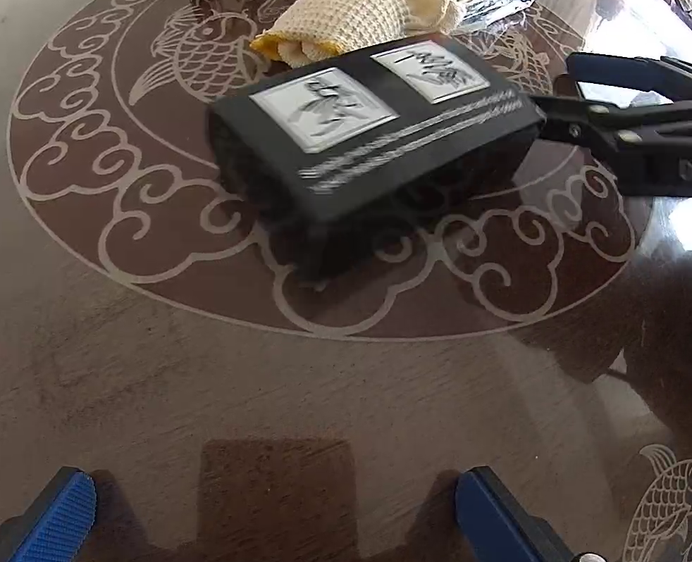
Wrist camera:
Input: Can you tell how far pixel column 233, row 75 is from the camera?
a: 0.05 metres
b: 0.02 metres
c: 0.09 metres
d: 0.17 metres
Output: d
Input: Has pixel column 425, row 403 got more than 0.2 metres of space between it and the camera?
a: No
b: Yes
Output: a
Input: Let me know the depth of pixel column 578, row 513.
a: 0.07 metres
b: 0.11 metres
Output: b
